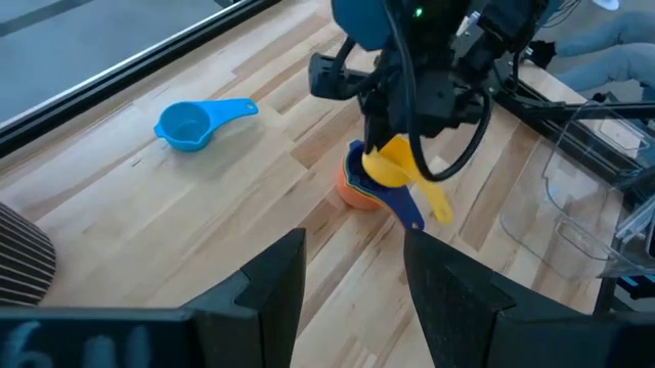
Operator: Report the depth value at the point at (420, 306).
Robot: Estimated at 93 mm.
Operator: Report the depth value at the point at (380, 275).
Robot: Estimated at 436 mm.
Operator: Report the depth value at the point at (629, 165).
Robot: Estimated at 566 mm.
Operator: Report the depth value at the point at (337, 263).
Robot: Estimated at 431 mm.
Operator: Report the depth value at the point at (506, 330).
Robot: Estimated at 57 mm.
